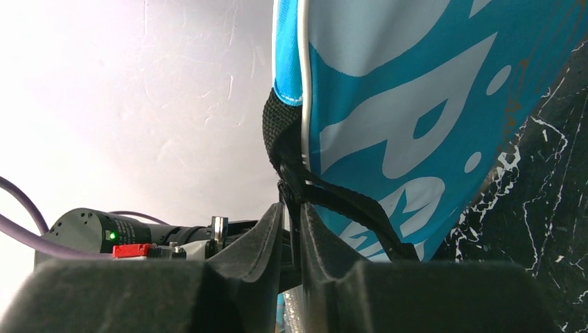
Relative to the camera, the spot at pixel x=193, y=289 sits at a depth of 3 centimeters.
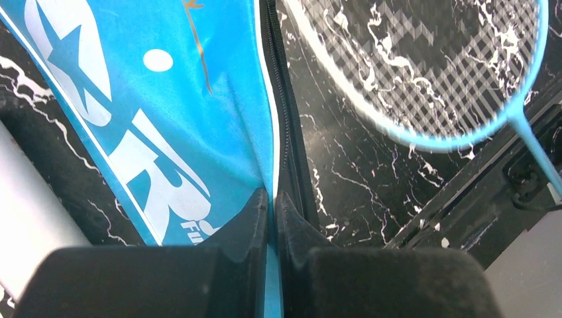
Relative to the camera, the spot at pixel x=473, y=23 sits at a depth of 36 centimeters.
